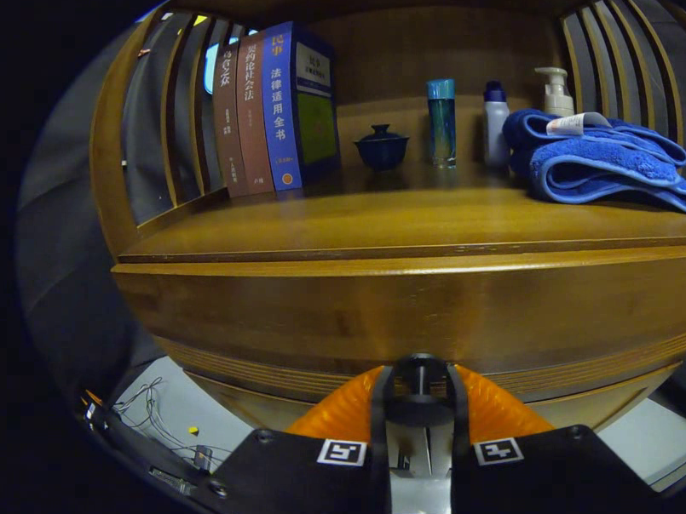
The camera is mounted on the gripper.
Measured from the camera, the closer of the small dark knob at (420, 362) and the teal bottle at (441, 122) is the small dark knob.
Measured from the camera, the closer of the pump bottle at (556, 93) and the countertop at (416, 225) is the countertop.
Measured from the camera, the closer of the folded blue towel at (603, 161) and the dark blue lidded cup at (382, 146) is the folded blue towel.
Measured from the camera, the closer of the spot at pixel (250, 276) and the spot at pixel (414, 202) is the spot at pixel (250, 276).
Measured from the camera, the closer of the spot at pixel (430, 185) and the spot at pixel (204, 146) is the spot at pixel (430, 185).
Measured from the camera, the closer of the spot at pixel (279, 297) and the spot at pixel (481, 156) is the spot at pixel (279, 297).
